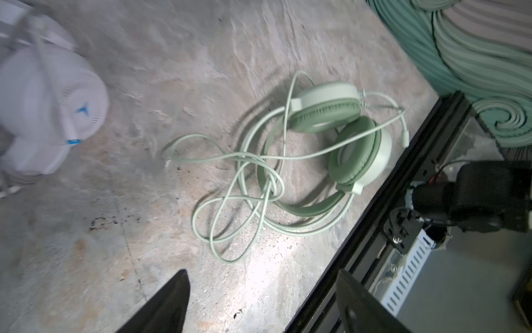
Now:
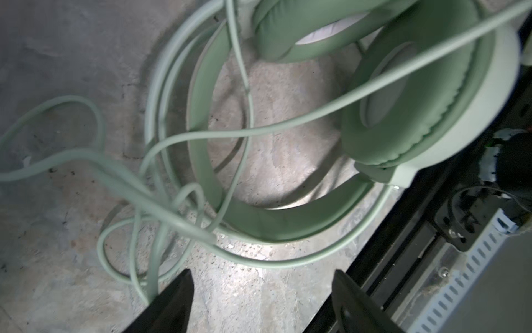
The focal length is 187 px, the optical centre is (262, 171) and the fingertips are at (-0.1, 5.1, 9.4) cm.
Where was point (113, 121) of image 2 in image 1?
[215, 148]
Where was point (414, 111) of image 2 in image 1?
[357, 157]
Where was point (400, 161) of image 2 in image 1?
[355, 179]
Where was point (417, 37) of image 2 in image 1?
[358, 130]
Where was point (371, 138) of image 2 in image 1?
[342, 169]
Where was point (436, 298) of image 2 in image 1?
[391, 288]
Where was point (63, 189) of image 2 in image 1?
[181, 179]
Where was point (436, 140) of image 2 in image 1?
[367, 169]
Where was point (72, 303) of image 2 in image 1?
[168, 250]
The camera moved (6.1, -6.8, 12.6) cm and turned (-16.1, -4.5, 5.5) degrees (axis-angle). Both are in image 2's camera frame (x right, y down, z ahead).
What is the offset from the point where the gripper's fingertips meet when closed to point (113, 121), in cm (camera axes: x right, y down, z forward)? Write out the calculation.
In image 1: (215, 148)
Lens distortion: small
With the camera's turn undone = (215, 148) rotated by (16.1, 4.5, -5.5) degrees = (223, 97)
Shift in x = 223 - 113 = 110 px
Pixels from centre = 223 - 262 = -39 px
Depth = (focal length · move right - pixels from centre · move ahead) / shift = (187 · 6.1 - (-39) · 12.6) / 110 = (1140.7 - (-491.4)) / 110 = 1632.1 / 110 = 14.8 cm
Right of the camera ≈ -11.8 cm
Down from the camera ≈ -3.7 cm
Offset = (right, down, depth) - fingertips = (-11.8, -3.7, 14.8) - (-0.1, 5.1, 9.4) = (-11.7, -8.8, 5.4) cm
Would the fingertips close on that exact spot? no
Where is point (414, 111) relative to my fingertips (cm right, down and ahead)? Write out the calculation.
In image 1: (357, 157)
Lens distortion: small
With the camera's turn undone = (357, 157) rotated by (16.1, 4.5, -5.5) degrees = (380, 88)
Shift in x = 380 - 414 = -34 px
Pixels from centre = 380 - 262 = 118 px
Depth = (focal length · move right - pixels from centre · move ahead) / shift = (187 · 6.1 - 118 · 12.6) / (-34) = (1140.7 - 1486.8) / (-34) = -346.1 / (-34) = 10.2 cm
Right of the camera ≈ 8.3 cm
Down from the camera ≈ -3.1 cm
Offset = (right, down, depth) - fingertips = (8.3, -3.1, 10.2) - (-0.1, 5.1, 9.4) = (8.4, -8.2, 0.8) cm
Would the fingertips close on that exact spot? no
